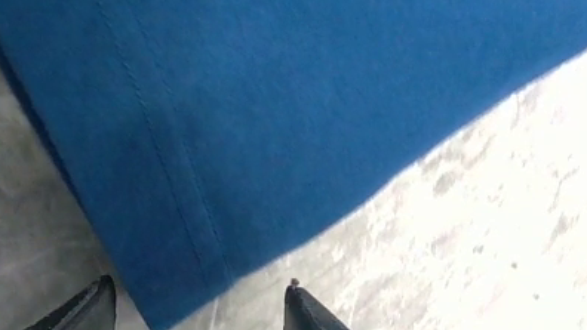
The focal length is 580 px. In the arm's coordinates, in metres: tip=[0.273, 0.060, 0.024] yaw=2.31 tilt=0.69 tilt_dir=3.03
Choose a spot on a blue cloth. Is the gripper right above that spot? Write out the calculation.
Blue cloth: at (231, 48)
Where the gripper would land: (185, 285)
Offset right in the picture ≈ 0.013 m
Offset up in the picture ≈ 0.060 m
Picture right, in the arm's axes = (cos(yaw), sin(yaw)) = (cos(2.31), sin(2.31)) = (-0.674, 0.739)
Picture up, in the arm's axes = (-sin(yaw), cos(yaw)) = (-0.739, -0.674)
Move = offset right × picture right + offset up × picture up = 0.013 × (-0.674, 0.739) + 0.060 × (-0.739, -0.674) = (-0.053, -0.031) m
New position = tip + move = (0.273, 0.060) + (-0.053, -0.031) = (0.220, 0.029) m
Length of the move = √((-0.053)² + (-0.031)²) = 0.061 m
Lined up (within 0.02 m)? 0.061 ≥ 0.02, so no
